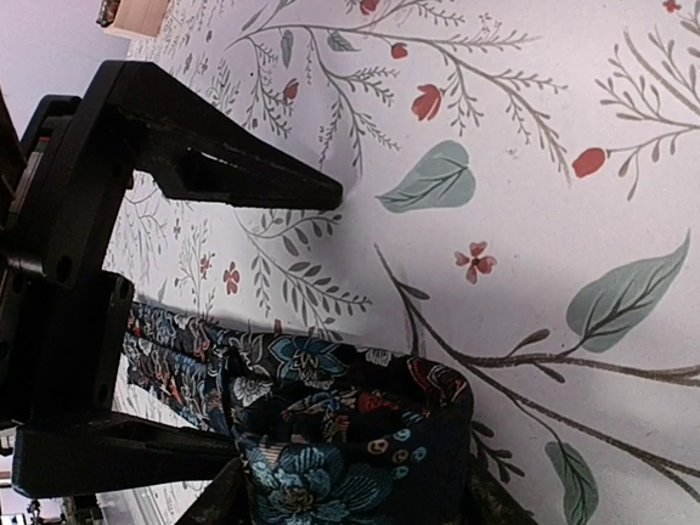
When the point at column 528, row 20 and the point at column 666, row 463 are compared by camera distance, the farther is the point at column 528, row 20.
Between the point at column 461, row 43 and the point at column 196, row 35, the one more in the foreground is the point at column 461, row 43.
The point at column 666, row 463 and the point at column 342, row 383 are 4 inches apart.
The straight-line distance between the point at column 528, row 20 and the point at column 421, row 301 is 3 inches.
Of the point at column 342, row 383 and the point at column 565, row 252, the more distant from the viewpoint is the point at column 342, row 383.
